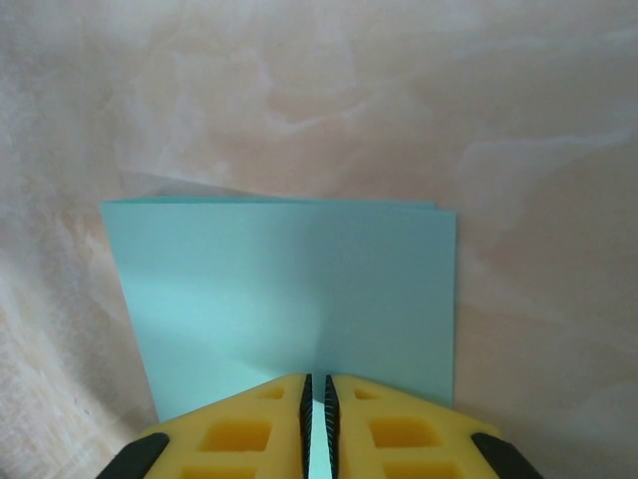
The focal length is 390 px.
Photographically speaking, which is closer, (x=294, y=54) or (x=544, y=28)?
(x=544, y=28)

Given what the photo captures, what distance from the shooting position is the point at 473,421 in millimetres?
67

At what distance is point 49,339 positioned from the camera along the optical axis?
19.2 cm

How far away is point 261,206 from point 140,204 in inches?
1.69

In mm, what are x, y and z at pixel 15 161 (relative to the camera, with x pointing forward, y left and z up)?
(156, 122, 33)

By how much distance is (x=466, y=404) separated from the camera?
75 mm

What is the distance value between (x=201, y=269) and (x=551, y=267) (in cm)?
7.8

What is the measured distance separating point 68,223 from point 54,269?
3.2cm

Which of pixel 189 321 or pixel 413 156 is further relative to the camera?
pixel 189 321

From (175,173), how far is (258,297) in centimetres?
4.0

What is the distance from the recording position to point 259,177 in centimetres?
8.7

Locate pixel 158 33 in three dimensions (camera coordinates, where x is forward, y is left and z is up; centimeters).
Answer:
(9.2, 3.8, 5.0)

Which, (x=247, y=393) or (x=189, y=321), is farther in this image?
(x=189, y=321)

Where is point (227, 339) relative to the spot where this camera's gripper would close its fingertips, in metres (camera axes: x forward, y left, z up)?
(0.011, 0.025, 0.010)

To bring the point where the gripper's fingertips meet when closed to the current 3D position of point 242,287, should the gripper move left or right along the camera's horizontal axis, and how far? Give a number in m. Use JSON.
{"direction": "left", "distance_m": 0.019}

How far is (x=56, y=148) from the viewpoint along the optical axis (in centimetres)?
13.5

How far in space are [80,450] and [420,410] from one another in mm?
222

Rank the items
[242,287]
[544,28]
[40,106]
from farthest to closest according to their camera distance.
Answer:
1. [40,106]
2. [242,287]
3. [544,28]

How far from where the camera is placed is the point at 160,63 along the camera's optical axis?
95 mm

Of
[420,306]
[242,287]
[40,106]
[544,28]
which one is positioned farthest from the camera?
[40,106]

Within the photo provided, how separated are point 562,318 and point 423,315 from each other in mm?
22

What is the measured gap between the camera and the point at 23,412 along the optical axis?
256mm

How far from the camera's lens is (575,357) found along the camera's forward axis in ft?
0.203

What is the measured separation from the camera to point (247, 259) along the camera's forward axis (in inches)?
3.61

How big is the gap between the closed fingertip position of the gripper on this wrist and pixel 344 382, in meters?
0.013

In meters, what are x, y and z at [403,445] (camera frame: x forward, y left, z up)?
(0.072, -0.016, -0.037)

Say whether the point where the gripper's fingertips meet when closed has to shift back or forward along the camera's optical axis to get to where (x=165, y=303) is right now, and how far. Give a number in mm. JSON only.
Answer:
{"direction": "forward", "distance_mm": 21}
